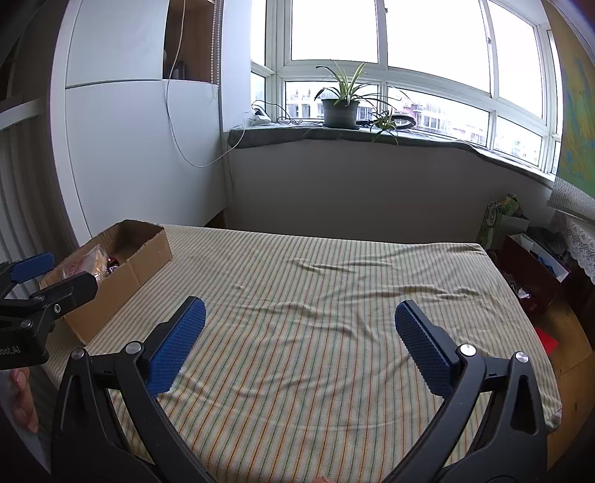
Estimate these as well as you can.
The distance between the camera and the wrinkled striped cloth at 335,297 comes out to 0.313m.
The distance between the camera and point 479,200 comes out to 0.701m.
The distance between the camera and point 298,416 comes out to 0.166m.
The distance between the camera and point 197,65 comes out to 0.635m.
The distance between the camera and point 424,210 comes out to 0.771m.
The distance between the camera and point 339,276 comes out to 0.351m.
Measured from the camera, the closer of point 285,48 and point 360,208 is point 360,208.
